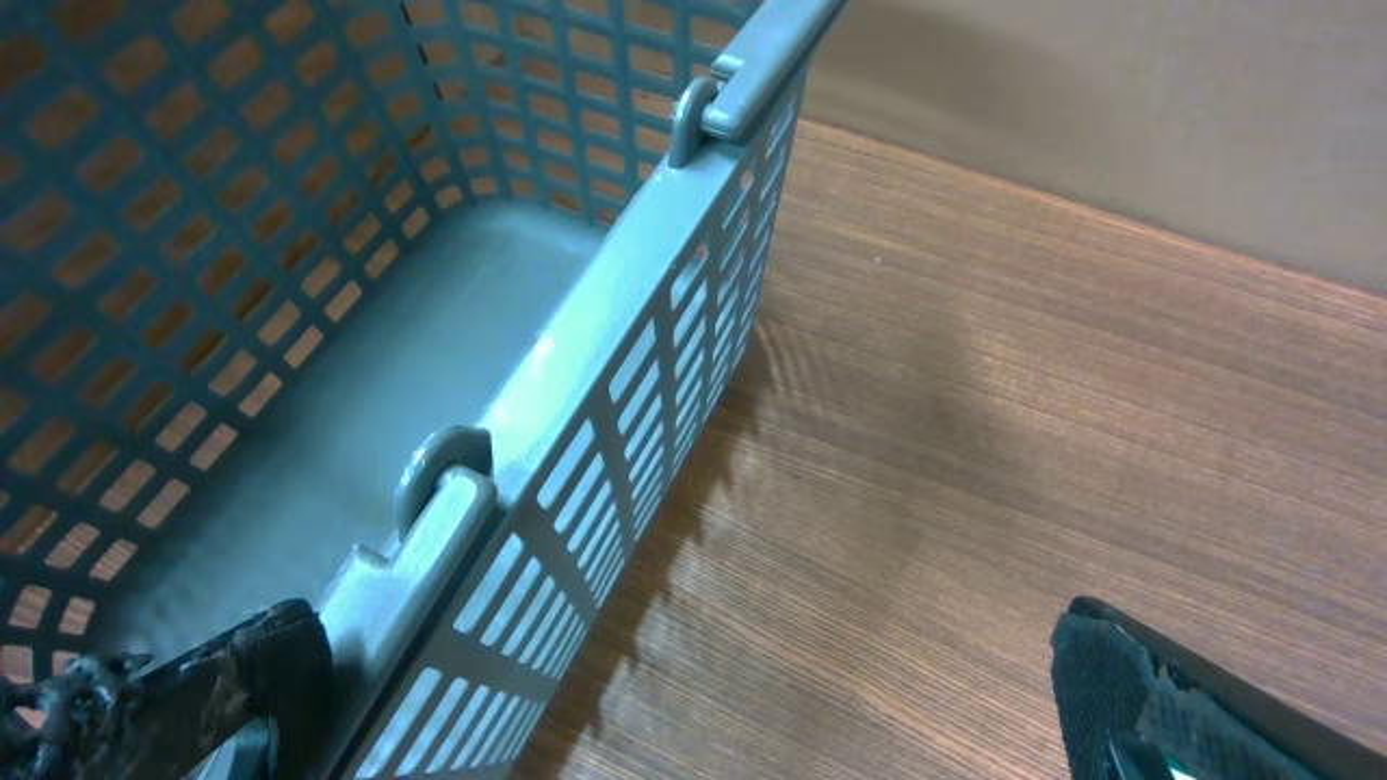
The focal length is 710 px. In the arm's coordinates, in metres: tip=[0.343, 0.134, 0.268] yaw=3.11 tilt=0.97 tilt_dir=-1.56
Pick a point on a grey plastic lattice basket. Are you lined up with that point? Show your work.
Grey plastic lattice basket: at (276, 152)
Spot straight below the gripper: (728, 743)
Gap right in the image ≈ -0.219 m
Gap up in the image ≈ 0.257 m
Image right, in the arm's axes = (cos(yaw), sin(yaw)) = (cos(3.11), sin(3.11)) = (-1.000, 0.032)
Image up, in the arm's axes = (-sin(yaw), cos(yaw)) = (-0.032, -1.000)
Move = gap right × image right + gap up × image up = -0.219 × (-1.000, 0.032) + 0.257 × (-0.032, -1.000) = (0.211, -0.264) m
New position = tip + move = (0.343, 0.134) + (0.211, -0.264) = (0.554, -0.130) m
Distance to move = √(0.211² + (-0.264)²) = 0.338 m
Lined up (within 0.02 m)? 0.338 ≥ 0.02, so no
